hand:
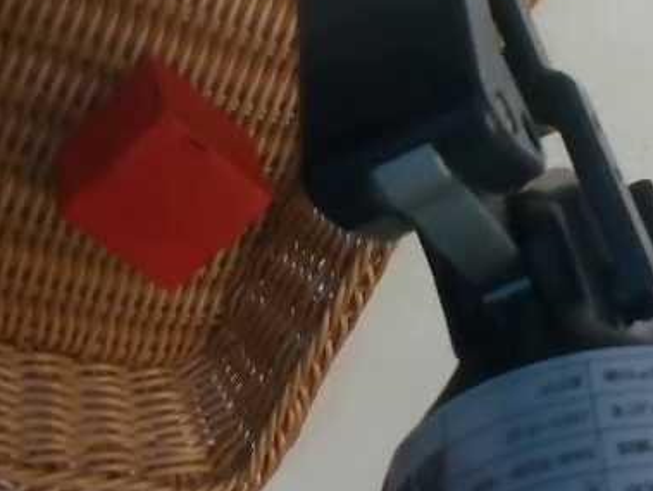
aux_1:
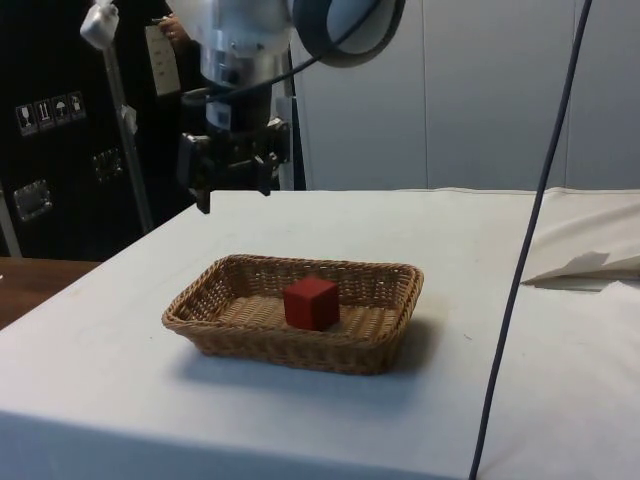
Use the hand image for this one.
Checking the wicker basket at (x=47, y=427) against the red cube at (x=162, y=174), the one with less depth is the red cube.
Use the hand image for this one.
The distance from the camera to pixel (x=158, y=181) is 0.349 meters.
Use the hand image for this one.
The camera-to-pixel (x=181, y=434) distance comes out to 0.440 meters.
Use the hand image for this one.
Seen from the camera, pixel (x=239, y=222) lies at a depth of 0.363 meters.
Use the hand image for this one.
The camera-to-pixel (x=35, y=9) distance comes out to 0.364 meters.
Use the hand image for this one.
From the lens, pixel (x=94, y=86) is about 0.379 meters away.
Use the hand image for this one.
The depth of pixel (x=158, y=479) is 0.424 meters.
